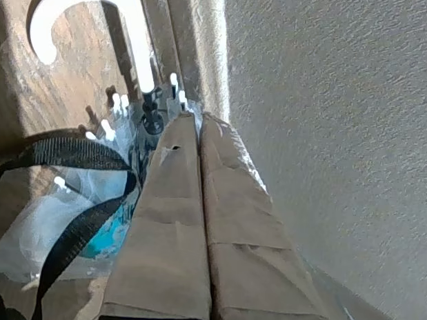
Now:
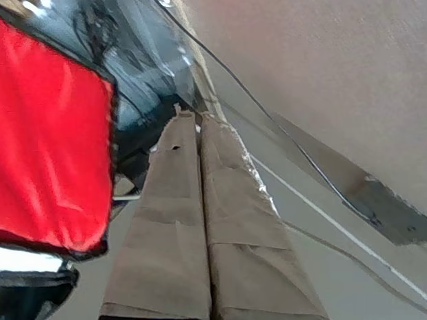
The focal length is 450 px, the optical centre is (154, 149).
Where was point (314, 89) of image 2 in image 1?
[375, 247]
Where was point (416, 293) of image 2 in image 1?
out of view
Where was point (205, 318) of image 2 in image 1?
on the gripper
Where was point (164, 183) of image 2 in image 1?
on the gripper
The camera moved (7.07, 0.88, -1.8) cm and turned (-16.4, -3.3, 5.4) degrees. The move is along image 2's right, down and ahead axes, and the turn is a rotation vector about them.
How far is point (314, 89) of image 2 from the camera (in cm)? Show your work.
Match in image 1: (375, 247)
Lens distortion: small
Corrected for the turn = (375, 247) rotated by (16.4, 3.3, -5.4) degrees = (407, 95)
Parallax in x = 407 - 314 = 93 px
Pixels from centre = 407 - 154 = 253 px
Depth = (focal length × move right - pixels from centre × move ahead) / parallax = (450 × 7.07 - 253 × (-1.8)) / 93 = (3181.5 - (-455.4)) / 93 = 3636.9 / 93 = 39.1 cm
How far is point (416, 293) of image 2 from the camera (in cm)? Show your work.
Match in image 1: out of view, so can't triangulate
Depth by eye ≈ 65.6 cm
